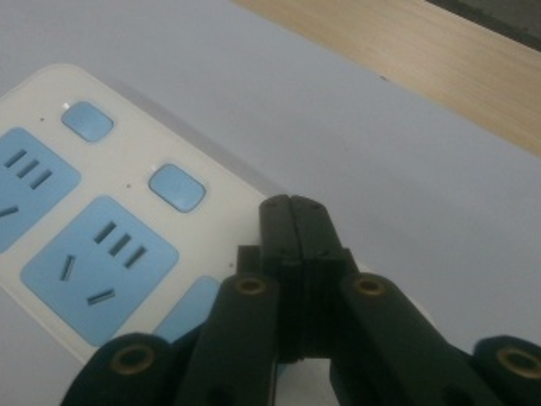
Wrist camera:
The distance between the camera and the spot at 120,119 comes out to 0.129 metres.
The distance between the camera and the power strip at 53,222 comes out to 0.111 metres.
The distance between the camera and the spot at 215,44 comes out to 0.187 metres.
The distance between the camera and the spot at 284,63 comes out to 0.184 metres.
